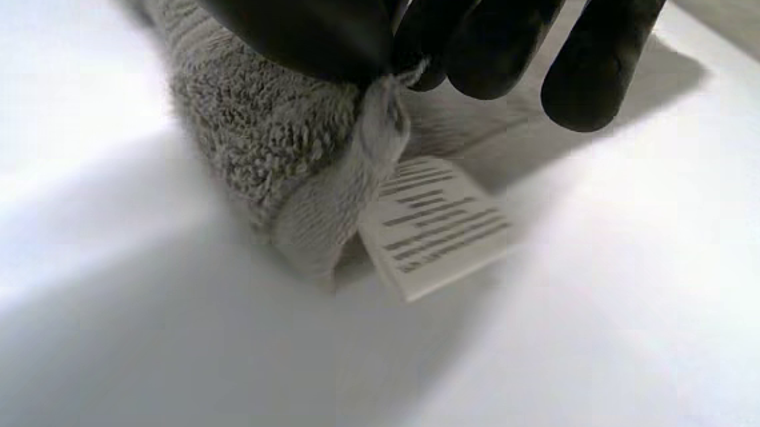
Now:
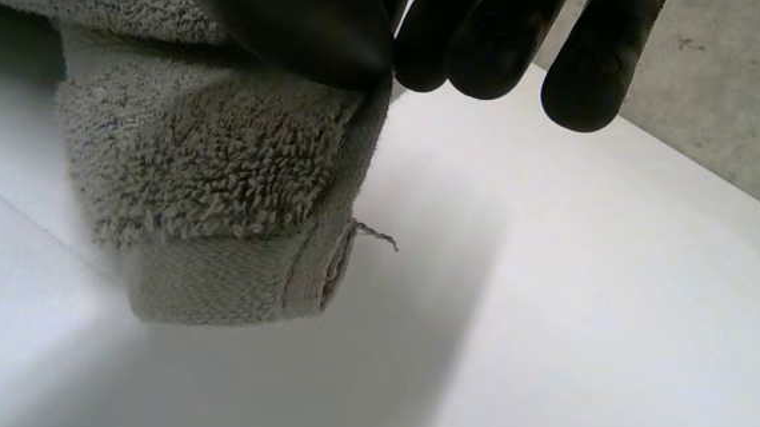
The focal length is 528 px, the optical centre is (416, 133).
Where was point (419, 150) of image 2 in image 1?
[729, 170]
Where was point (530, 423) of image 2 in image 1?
out of view
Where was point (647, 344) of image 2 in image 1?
out of view
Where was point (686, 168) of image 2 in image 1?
out of view
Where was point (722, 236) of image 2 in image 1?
out of view
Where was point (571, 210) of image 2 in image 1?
out of view
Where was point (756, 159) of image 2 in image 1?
out of view
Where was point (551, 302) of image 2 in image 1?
out of view
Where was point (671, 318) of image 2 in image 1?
out of view
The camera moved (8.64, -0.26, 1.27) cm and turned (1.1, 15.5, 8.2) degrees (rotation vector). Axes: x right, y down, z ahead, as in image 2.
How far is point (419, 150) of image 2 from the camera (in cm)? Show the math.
Match in image 1: (729, 170)
Lens distortion: small
Without the rotation = (729, 170) rotated by (-1.1, -15.5, -8.2) degrees = (562, 145)
Shift in x = 562 - 419 = 143 px
Pixels from centre = 562 - 416 = 146 px
Depth = (focal length * move right - pixels from centre * move ahead) / shift = (528 * 8.64 - 146 * 1.27) / 143 = (4561.92 - 185.42) / 143 = 4376.5 / 143 = 30.6 cm
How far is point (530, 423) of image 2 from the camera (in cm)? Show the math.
Match in image 1: out of view, so can't triangulate
Depth: about 17.8 cm
